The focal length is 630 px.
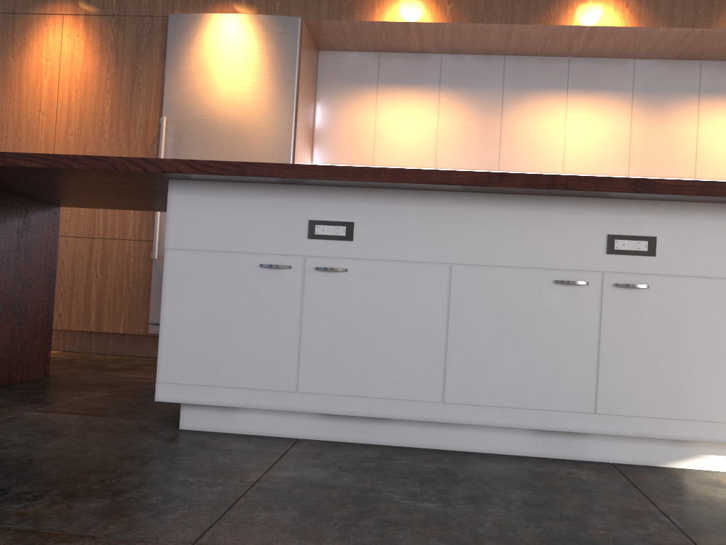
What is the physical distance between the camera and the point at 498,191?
215 cm

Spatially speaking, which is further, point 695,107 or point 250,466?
point 695,107

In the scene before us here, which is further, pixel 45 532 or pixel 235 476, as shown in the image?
pixel 235 476

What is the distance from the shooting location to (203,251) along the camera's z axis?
2.26 metres

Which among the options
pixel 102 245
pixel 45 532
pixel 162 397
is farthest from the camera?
pixel 102 245

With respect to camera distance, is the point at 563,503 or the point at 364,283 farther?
the point at 364,283

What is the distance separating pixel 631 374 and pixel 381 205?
3.39 feet

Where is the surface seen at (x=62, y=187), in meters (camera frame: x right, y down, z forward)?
(-1.38, -0.42, 2.65)

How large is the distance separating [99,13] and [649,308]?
4334mm

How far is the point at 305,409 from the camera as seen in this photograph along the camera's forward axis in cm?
222

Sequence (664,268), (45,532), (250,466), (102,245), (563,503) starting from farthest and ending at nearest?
1. (102,245)
2. (664,268)
3. (250,466)
4. (563,503)
5. (45,532)

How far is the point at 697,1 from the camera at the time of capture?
4194 millimetres

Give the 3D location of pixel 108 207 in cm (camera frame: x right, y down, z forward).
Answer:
(-147, -41, 328)

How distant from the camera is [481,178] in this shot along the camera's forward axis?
2.07 metres

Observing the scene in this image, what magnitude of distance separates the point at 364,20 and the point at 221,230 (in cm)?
272

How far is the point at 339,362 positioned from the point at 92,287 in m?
3.01

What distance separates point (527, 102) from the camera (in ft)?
15.8

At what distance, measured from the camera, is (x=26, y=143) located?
4555 millimetres

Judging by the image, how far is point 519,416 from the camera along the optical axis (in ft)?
7.08

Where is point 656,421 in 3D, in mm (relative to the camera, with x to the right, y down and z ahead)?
(900, 455, 2120)

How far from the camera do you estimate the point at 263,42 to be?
4.36m

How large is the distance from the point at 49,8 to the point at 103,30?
0.44 meters

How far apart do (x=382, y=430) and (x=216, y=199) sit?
3.36ft
